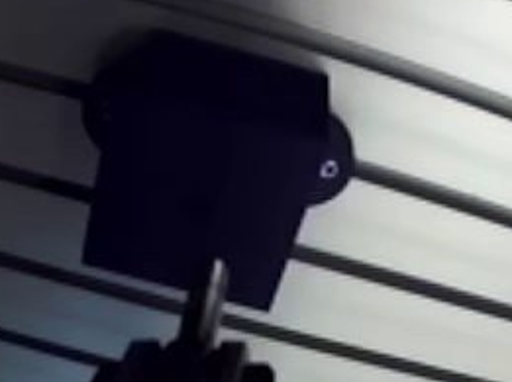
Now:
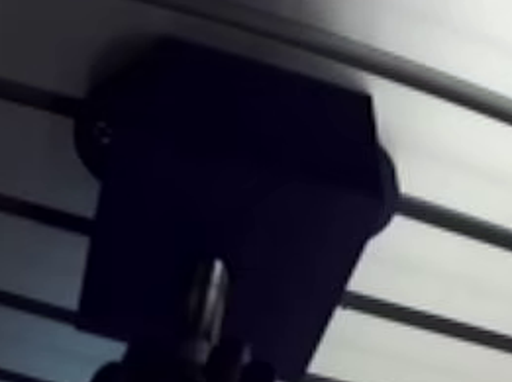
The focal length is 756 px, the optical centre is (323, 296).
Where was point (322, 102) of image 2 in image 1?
[285, 81]
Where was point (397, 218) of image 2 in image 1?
[354, 181]
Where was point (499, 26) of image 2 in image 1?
[435, 13]
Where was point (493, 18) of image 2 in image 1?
[430, 6]
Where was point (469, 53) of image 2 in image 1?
[411, 37]
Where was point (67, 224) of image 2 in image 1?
[72, 193]
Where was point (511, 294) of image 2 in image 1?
[463, 252]
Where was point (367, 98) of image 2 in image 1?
[324, 77]
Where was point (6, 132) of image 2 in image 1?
[25, 114]
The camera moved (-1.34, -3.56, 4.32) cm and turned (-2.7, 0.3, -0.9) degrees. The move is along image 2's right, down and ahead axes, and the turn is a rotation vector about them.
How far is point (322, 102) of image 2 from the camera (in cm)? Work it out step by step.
Same point in image 1: (285, 81)
Lens distortion: too large to triangulate
Estimated depth: about 23.5 cm
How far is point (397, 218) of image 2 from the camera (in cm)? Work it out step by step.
Same point in image 1: (354, 181)
Lens distortion: small
Without the rotation = (354, 181) rotated by (2.7, -0.3, 0.9) degrees = (352, 145)
Disparity in y = 145 - 218 = -73 px
Pixels from centre = 145 - 296 = -151 px
Depth = (focal length * move down - pixels from centre * move ahead) / disparity = (756 * (-3.56) - (-151) * 4.32) / (-73) = (-2691.36 - (-652.32)) / (-73) = -2039.04 / (-73) = 27.9 cm
